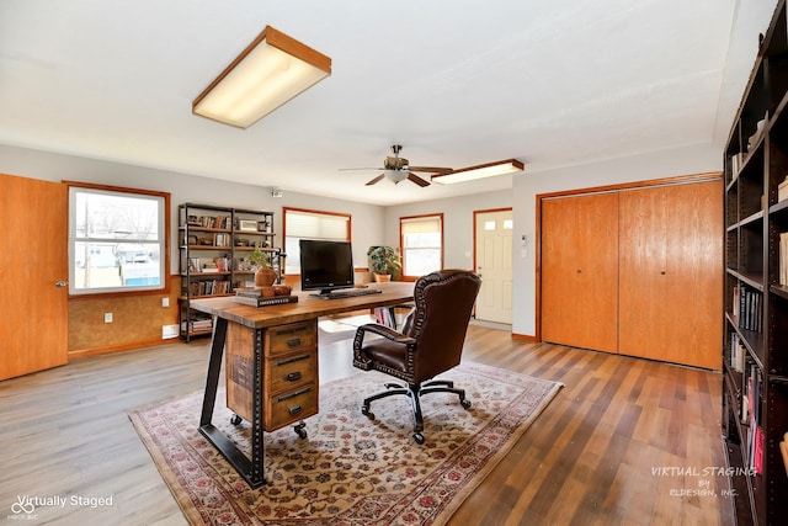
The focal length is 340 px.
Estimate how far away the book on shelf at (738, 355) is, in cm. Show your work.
Endpoints: (737, 333), (737, 372)
True span ≈ 22.9 cm
Span in the image = 372 - 333 = 39 px
Distance = focal length × true span / span in the image = 340 × 22.9 / 39 = 199.6 cm
